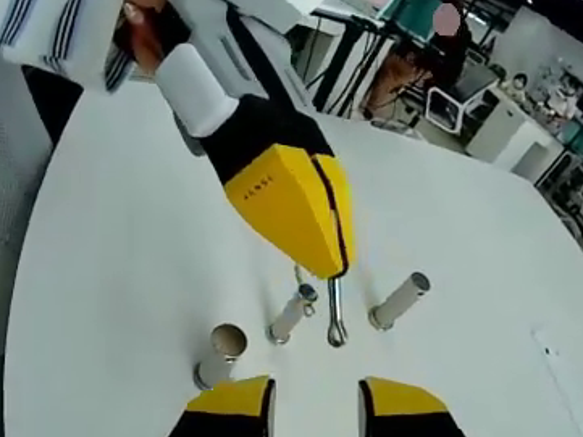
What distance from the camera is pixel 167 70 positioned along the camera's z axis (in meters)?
0.106

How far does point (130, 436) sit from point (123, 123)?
13.18 inches

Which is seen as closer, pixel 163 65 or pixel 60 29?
pixel 163 65

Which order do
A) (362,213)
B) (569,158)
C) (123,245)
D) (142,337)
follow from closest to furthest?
1. (142,337)
2. (123,245)
3. (362,213)
4. (569,158)

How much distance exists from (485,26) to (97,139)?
6074 millimetres

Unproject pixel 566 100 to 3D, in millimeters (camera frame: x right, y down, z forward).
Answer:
(3214, -1437, 2912)

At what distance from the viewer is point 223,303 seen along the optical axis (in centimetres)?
25.5

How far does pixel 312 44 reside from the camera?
2170mm

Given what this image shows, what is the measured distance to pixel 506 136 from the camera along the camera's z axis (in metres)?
2.786

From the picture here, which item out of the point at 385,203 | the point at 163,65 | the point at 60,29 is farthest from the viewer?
the point at 385,203

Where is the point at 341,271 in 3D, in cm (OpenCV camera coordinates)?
(1.7, 1.8, 11.5)

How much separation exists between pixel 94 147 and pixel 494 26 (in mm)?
6133

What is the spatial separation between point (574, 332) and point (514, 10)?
6008 mm

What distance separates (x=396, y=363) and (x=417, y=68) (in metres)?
2.247

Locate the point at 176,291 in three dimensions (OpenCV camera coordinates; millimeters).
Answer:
(-88, 55, 248)

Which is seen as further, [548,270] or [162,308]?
[548,270]

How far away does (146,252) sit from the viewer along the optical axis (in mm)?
260

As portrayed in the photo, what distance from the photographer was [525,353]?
1.105 feet

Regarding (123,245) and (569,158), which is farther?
(569,158)

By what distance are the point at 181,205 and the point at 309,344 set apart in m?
0.169

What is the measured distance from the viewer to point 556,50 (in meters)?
3.662

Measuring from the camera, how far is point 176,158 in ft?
1.163

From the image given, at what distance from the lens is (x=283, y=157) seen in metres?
0.105
